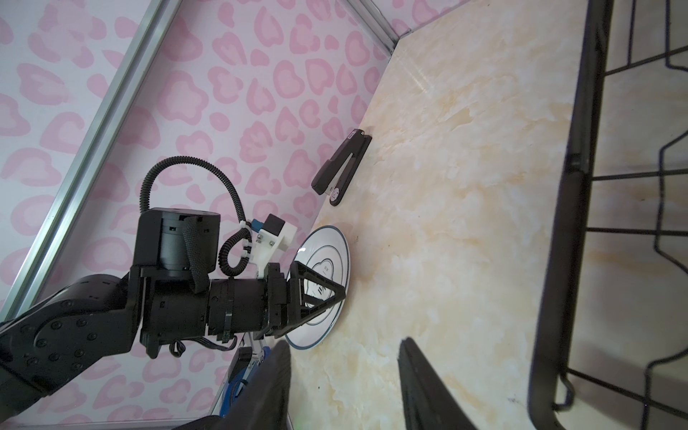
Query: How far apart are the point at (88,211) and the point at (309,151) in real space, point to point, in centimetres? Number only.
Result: 43.2
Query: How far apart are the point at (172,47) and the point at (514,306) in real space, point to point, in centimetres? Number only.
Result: 62.5
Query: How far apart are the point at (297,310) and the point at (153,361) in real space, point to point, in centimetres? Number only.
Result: 49.7
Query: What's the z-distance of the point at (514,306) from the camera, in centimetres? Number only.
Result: 20.6
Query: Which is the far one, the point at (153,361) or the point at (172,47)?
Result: point at (153,361)
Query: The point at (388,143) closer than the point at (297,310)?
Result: No
